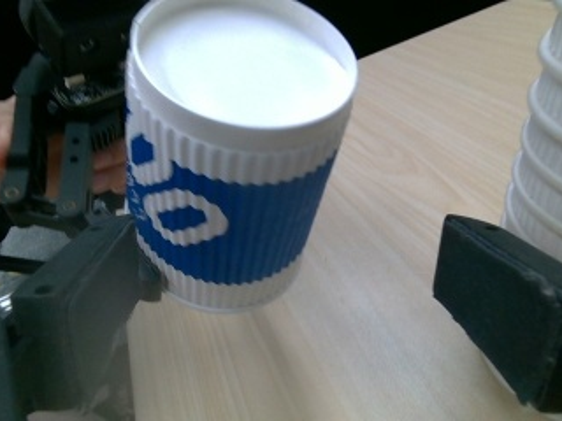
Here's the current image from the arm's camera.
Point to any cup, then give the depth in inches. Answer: (232, 176), 4 inches
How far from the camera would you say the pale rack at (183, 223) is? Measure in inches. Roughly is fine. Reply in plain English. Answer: I can't spot any pale rack.
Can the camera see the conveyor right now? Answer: Nope.
